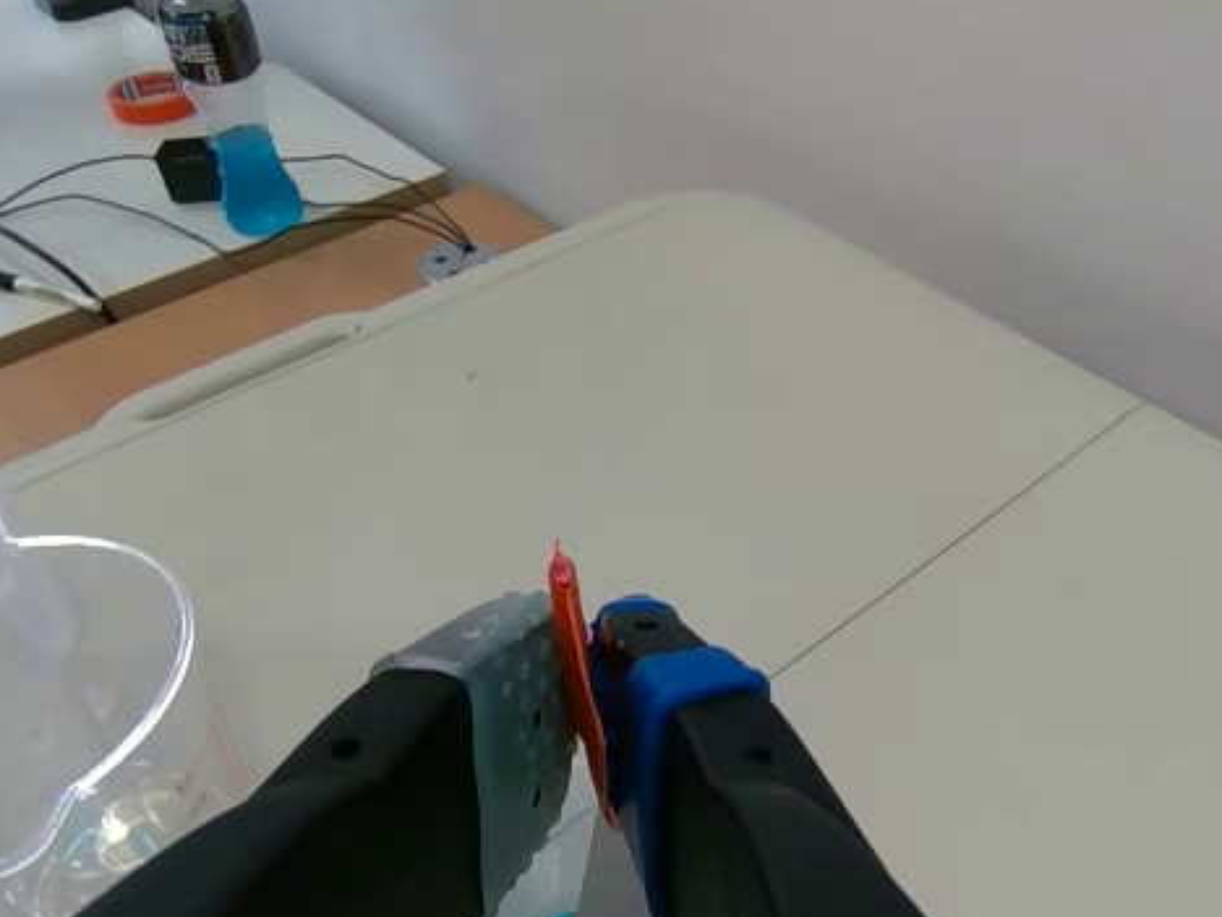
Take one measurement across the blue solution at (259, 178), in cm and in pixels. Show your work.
Physical size ≈ 5.8 cm
Endpoints: (224, 191), (286, 170)
Apparent size = sqrt((286 - 224)^2 + (191 - 170)^2) = 65 px
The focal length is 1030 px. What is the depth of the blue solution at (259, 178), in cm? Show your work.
Distance from the camera = focal length * physical size / apparent size = 1030 * 5.8 / 65 = 91.9 cm
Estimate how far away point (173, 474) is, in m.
0.392
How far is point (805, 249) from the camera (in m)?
0.499
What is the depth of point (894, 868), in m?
0.288
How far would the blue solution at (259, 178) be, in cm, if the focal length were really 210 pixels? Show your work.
Distance from the camera = focal length * physical size / apparent size = 210 * 5.8 / 65 = 18.7 cm
